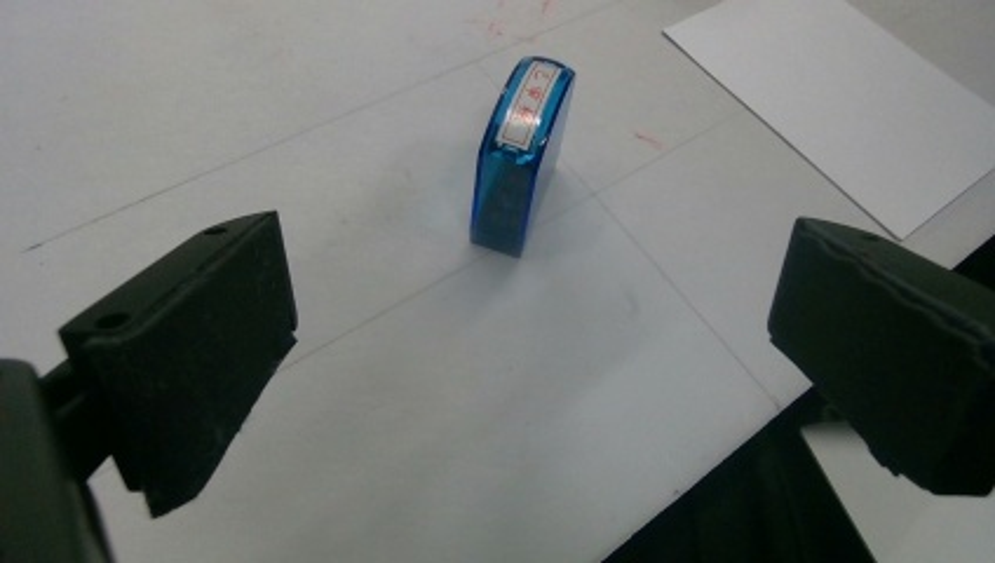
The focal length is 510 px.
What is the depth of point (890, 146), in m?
0.235
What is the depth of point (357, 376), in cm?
17.2
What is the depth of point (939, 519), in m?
0.186
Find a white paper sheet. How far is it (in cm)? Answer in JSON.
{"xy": [883, 123], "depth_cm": 24.1}
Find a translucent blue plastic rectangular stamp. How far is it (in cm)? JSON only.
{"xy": [519, 146], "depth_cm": 15.3}
